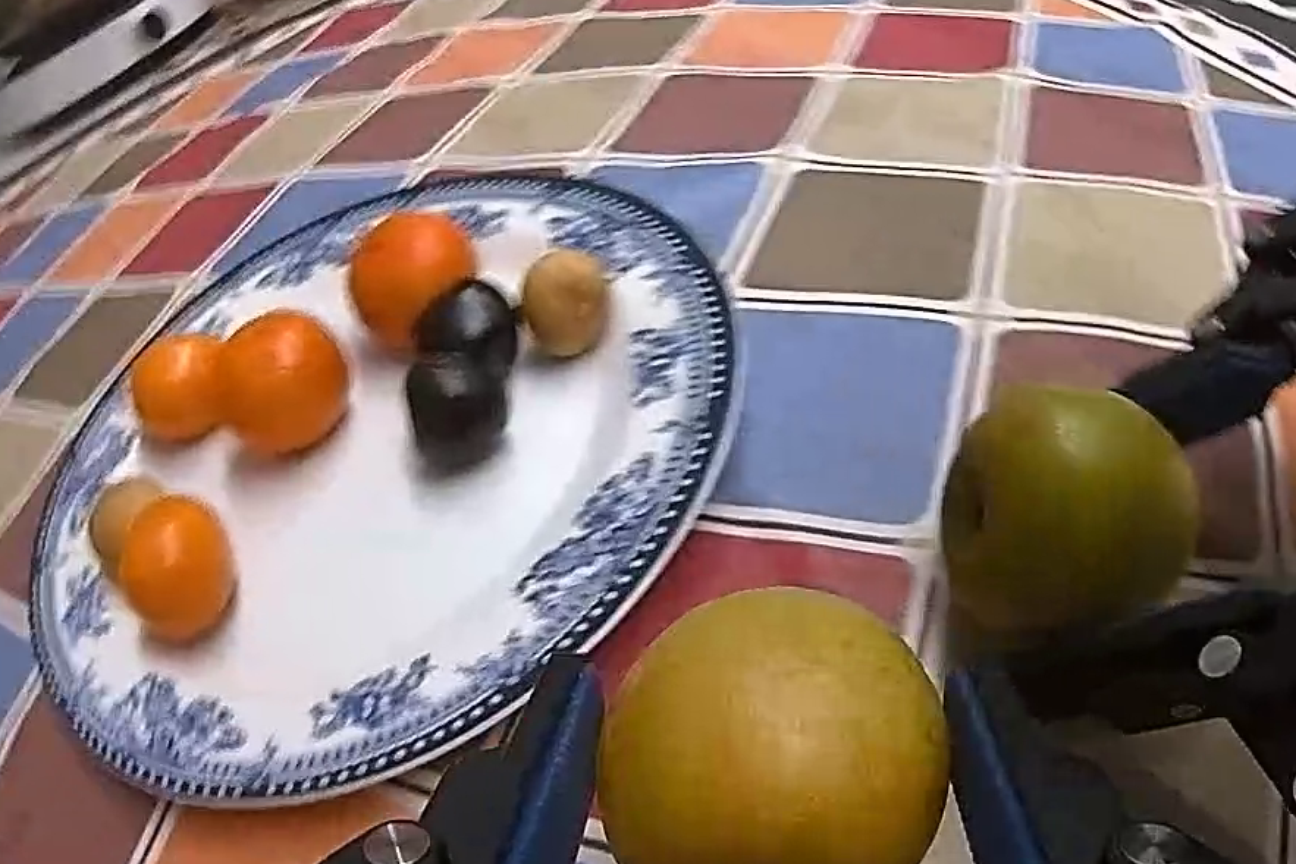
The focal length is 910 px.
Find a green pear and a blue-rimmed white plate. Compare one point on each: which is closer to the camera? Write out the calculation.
Green pear: pixel (1072, 499), depth ≈ 14.0 cm
Blue-rimmed white plate: pixel (402, 599), depth ≈ 19.0 cm
Compare the depths: 14.0 < 19.0
Answer: green pear
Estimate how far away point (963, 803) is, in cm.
10.7
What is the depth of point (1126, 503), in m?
0.140
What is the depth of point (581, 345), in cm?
23.2
